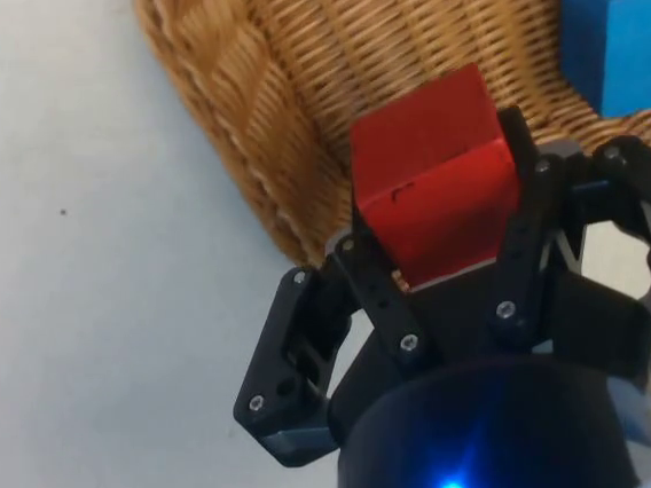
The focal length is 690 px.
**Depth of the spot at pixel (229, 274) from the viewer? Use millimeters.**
393

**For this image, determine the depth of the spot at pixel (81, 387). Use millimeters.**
434

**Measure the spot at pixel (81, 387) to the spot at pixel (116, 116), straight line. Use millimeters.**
184

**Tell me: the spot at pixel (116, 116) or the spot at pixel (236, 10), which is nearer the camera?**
spot at pixel (236, 10)

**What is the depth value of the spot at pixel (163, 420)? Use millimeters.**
452

